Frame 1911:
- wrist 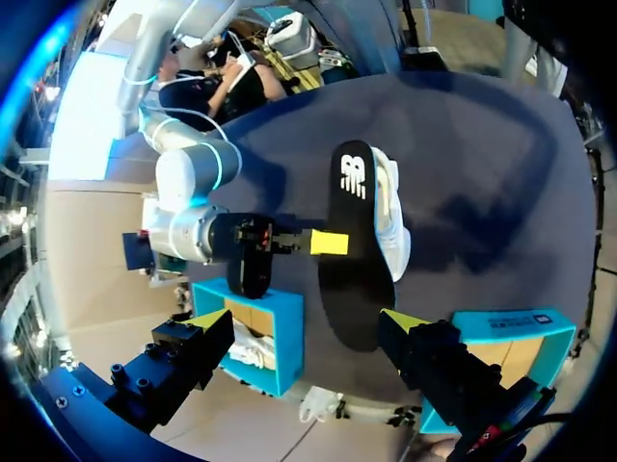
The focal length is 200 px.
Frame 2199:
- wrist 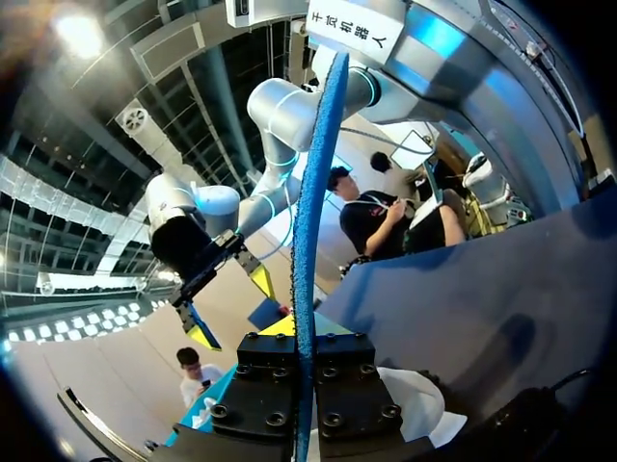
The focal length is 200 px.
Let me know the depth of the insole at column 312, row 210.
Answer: ~7.1 centimetres
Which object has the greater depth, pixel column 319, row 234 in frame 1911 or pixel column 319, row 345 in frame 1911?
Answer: Pixel column 319, row 345 in frame 1911
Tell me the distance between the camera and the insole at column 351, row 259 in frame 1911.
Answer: ~21.9 centimetres
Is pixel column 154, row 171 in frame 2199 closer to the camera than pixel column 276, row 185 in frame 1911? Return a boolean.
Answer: False
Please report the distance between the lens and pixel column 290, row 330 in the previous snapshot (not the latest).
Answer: ~50.1 centimetres
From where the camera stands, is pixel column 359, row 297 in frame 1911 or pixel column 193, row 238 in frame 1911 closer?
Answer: Pixel column 359, row 297 in frame 1911
